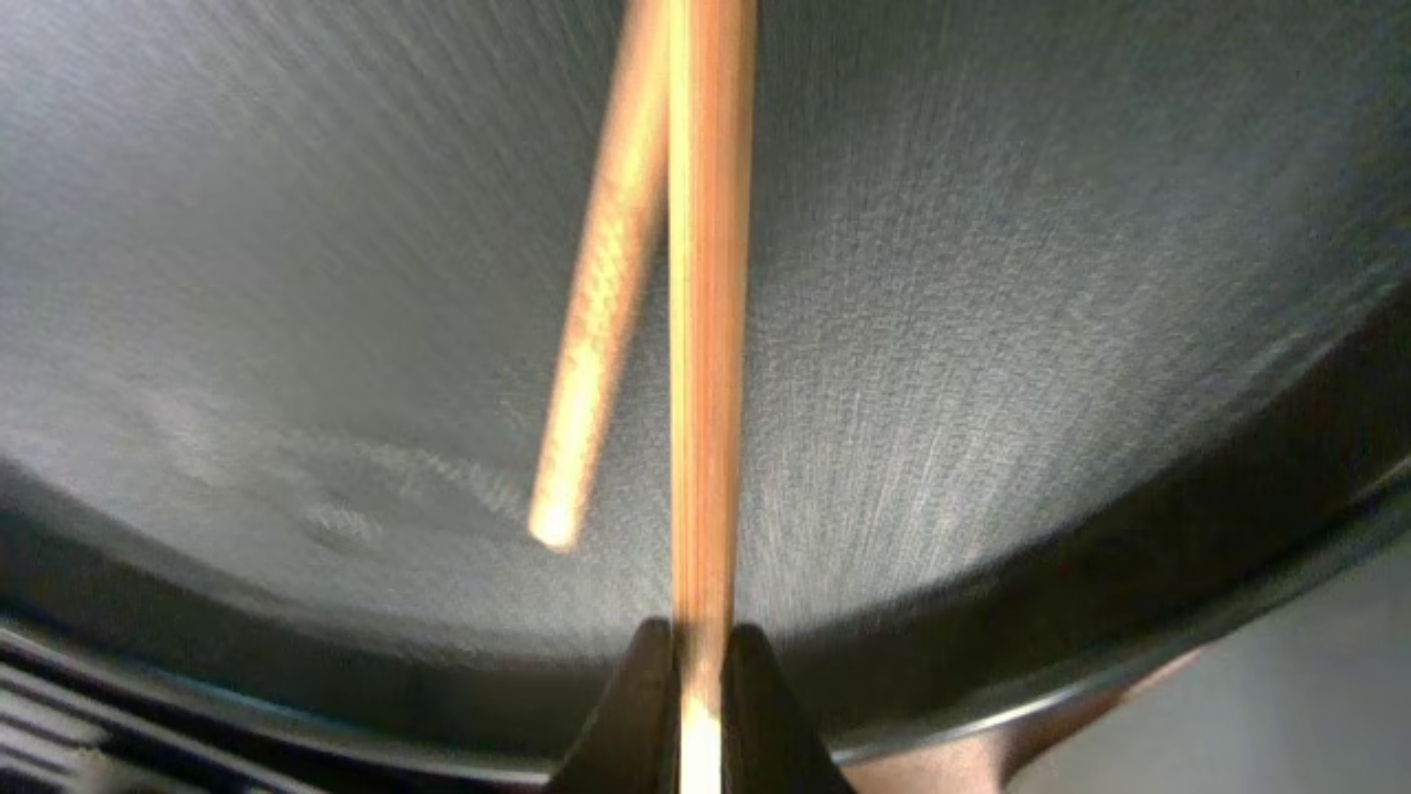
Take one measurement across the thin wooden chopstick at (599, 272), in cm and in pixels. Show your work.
Actual size ≈ 1.2 cm
Edges: (575, 268), (645, 282)
Size in the image = √((645 − 575)² + (282 − 268)²) = 71 px
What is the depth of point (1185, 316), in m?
0.108
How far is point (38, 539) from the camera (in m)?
0.172
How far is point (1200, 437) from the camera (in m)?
0.118
